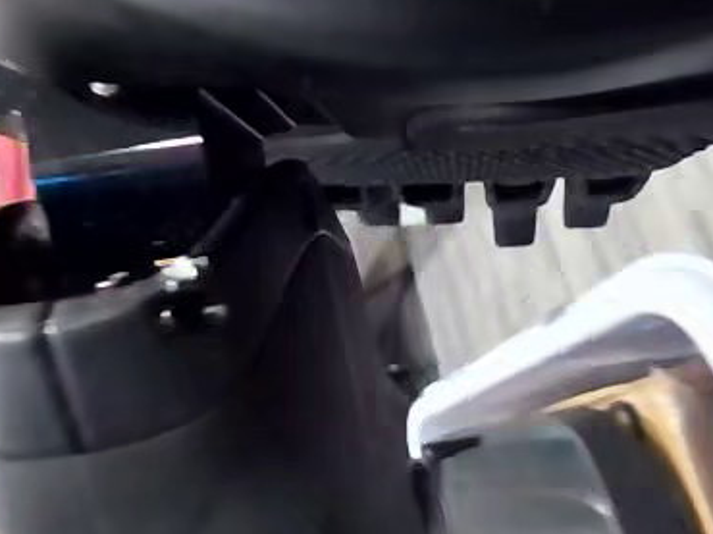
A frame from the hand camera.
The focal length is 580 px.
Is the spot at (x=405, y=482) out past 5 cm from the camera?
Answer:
Yes
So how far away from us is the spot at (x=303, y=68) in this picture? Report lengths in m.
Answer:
Looks like 0.053 m.
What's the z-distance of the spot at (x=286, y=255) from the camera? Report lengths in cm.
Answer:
6.1 cm.
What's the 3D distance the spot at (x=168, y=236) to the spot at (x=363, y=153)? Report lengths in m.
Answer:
The distance is about 0.024 m.
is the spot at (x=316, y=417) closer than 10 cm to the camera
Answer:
Yes
